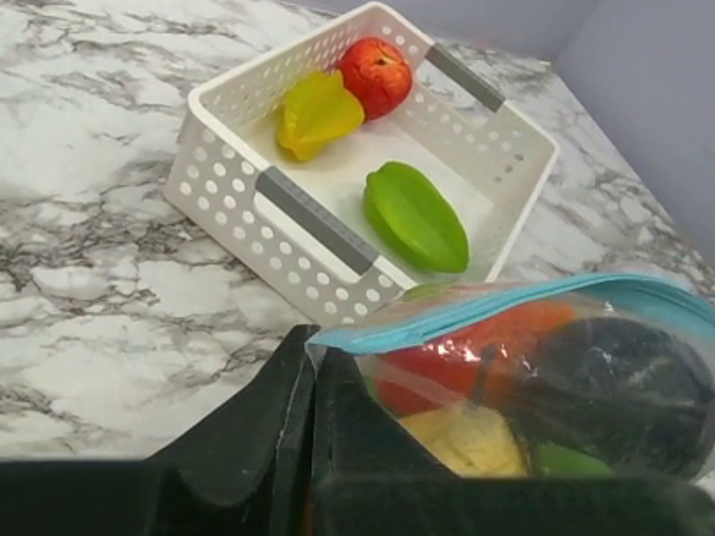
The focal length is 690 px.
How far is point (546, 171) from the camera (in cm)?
55.0
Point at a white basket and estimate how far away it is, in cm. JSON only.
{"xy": [236, 184], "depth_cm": 39.9}
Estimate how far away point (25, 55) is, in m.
0.473
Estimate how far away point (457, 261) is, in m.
0.502
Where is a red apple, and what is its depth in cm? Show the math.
Pixel: (372, 66)
Edge pixels: (355, 42), (396, 106)
Span in the image = sqrt((396 - 355)^2 + (106 - 42)^2) = 76 px
True span: about 6.3 cm
Distance = focal length * true span / span in the image = 690 * 6.3 / 76 = 57.2 cm
